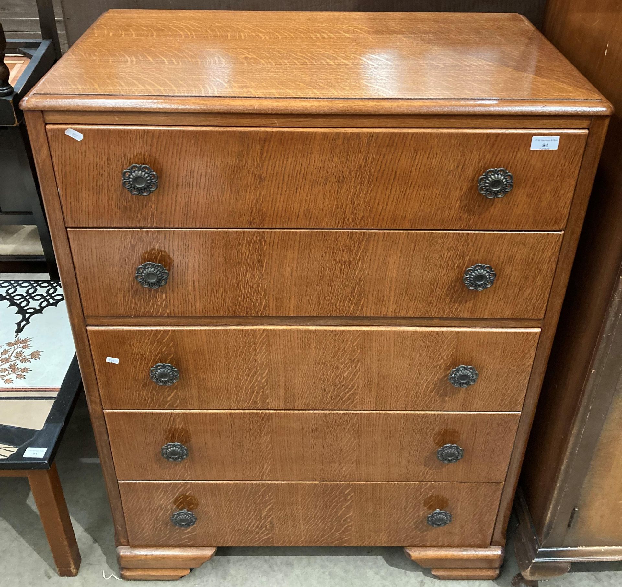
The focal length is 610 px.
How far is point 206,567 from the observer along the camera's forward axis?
1.39 m

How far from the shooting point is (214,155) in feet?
2.77

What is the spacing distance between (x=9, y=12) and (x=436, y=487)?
62.5 inches

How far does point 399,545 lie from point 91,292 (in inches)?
33.6

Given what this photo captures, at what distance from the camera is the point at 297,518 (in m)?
1.28

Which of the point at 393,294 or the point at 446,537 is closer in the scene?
the point at 393,294

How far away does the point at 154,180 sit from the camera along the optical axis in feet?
2.81

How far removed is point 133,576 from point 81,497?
28cm

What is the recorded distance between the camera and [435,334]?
40.4 inches

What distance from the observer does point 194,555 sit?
1316 mm

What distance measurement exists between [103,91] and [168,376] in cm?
47

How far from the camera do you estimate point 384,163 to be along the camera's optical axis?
855 millimetres

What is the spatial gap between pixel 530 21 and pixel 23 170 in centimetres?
123

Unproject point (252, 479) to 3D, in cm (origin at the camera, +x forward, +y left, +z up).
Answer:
(121, 12, -37)

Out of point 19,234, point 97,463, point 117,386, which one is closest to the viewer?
point 117,386

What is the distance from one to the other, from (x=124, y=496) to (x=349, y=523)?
47 cm

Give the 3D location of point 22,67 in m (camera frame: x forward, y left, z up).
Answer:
(1.36, 0.65, 0.51)

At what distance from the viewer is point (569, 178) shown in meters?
0.87

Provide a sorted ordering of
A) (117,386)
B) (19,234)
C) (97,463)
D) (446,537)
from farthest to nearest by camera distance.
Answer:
1. (19,234)
2. (97,463)
3. (446,537)
4. (117,386)

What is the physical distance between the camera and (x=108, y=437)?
44.9 inches

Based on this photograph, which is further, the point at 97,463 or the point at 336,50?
the point at 97,463

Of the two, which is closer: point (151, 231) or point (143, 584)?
point (151, 231)

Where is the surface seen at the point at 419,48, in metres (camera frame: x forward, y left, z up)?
(1.00, -0.18, 0.40)
